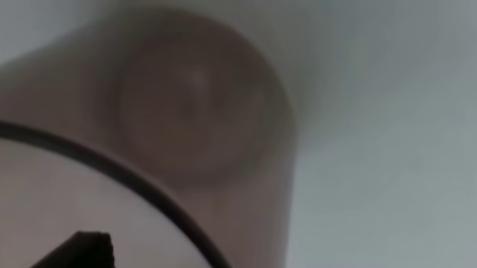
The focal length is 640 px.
**Gripper vs the mauve cup at (155, 99) in the camera picture: move up or move down to point straight at it?**
up

**side-to-side offset of the mauve cup at (155, 99) from fingertips
I need it in metres.**
left by 0.04

**I need the approach-axis distance from the fingertips to the mauve cup at (155, 99). I need it in metres.**
0.04

